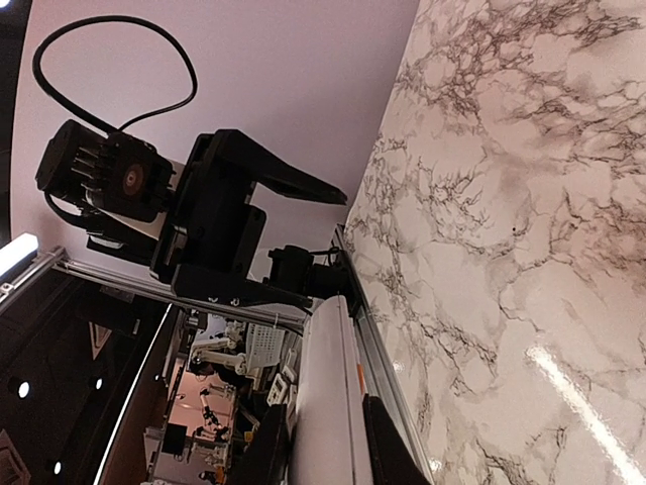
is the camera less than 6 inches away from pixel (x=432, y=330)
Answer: no
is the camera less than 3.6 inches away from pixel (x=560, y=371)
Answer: no
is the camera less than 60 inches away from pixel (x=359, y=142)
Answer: yes
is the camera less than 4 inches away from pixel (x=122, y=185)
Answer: no
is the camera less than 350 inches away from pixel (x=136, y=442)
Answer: yes
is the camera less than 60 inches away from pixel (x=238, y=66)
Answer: yes
